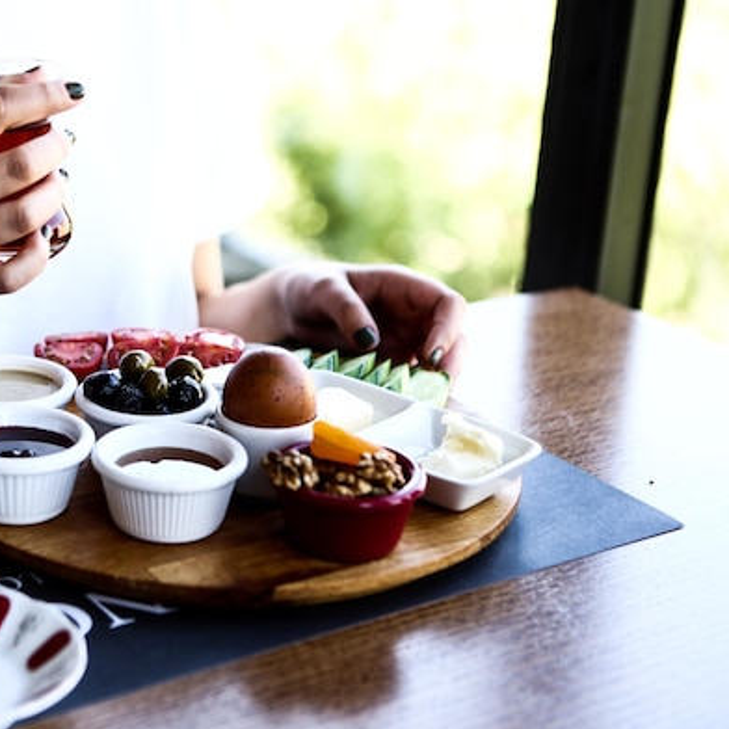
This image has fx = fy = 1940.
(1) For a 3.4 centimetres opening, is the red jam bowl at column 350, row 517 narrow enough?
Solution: no
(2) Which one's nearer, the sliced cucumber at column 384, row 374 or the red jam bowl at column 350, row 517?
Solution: It looks like the red jam bowl is nearer.
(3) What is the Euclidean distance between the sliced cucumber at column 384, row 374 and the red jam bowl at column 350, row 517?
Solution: The distance is about 24.5 centimetres.
